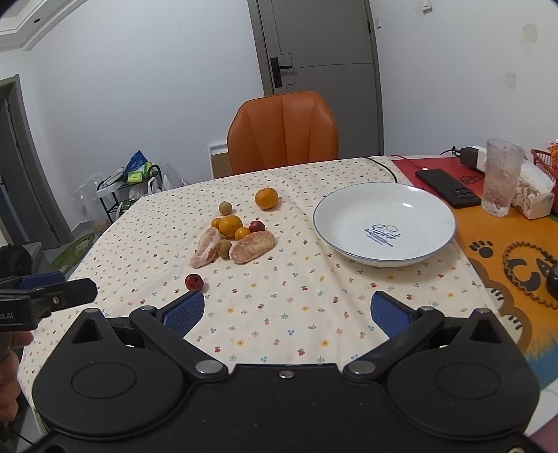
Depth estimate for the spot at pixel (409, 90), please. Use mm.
Somewhere near 1279 mm.
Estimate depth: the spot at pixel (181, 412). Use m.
The spot at pixel (181, 412) sits about 0.040 m away.
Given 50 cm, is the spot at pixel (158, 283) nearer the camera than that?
yes
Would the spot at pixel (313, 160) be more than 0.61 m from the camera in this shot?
yes
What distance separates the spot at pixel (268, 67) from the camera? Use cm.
Depth: 166.5 cm.
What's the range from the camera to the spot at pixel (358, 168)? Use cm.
Its depth is about 60.3 cm.
